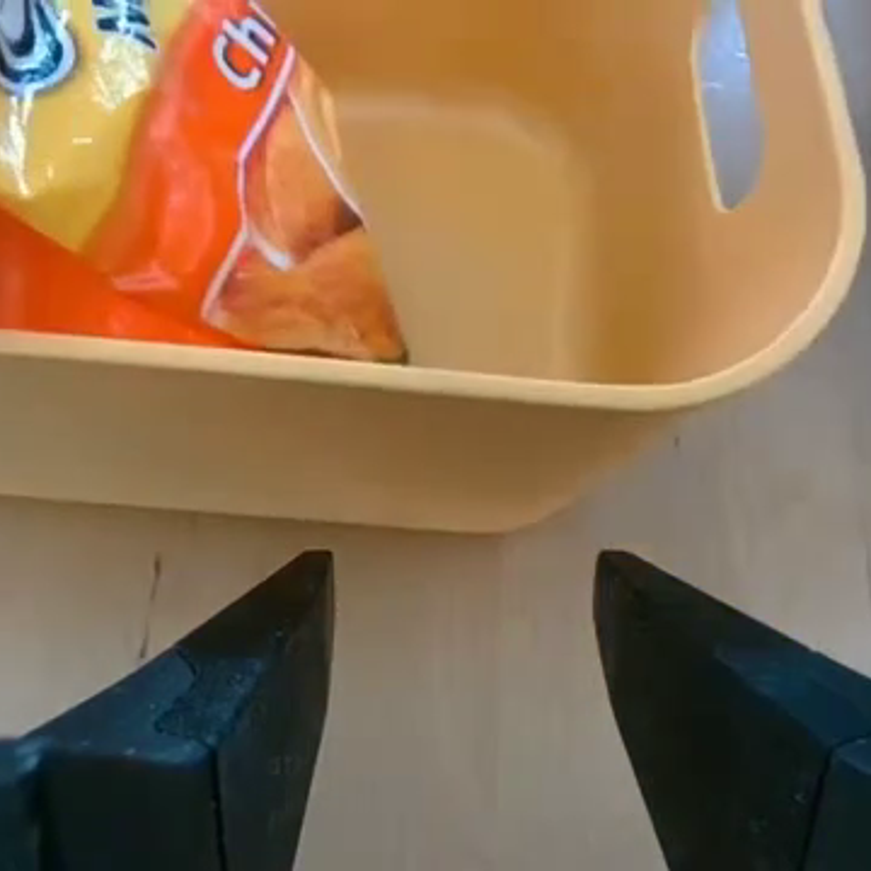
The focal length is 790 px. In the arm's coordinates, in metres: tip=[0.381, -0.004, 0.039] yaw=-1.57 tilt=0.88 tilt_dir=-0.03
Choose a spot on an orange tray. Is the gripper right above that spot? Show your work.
Orange tray: at (337, 436)
Spot straight below the gripper: (435, 662)
Offset right in the picture ≈ -0.017 m
Offset up in the picture ≈ 0.011 m
Picture right, in the arm's axes = (cos(yaw), sin(yaw)) = (cos(-1.57), sin(-1.57)) = (0.001, -1.000)
Picture up, in the arm's axes = (-sin(yaw), cos(yaw)) = (1.000, 0.001)
Move = offset right × picture right + offset up × picture up = -0.017 × (0.001, -1.000) + 0.011 × (1.000, 0.001) = (0.011, 0.017) m
New position = tip + move = (0.381, -0.004) + (0.011, 0.017) = (0.392, 0.013) m
Length of the move = √(0.011² + 0.017²) = 0.02025 m
Lined up (within 0.02 m)? 0.02025 ≥ 0.02, so no
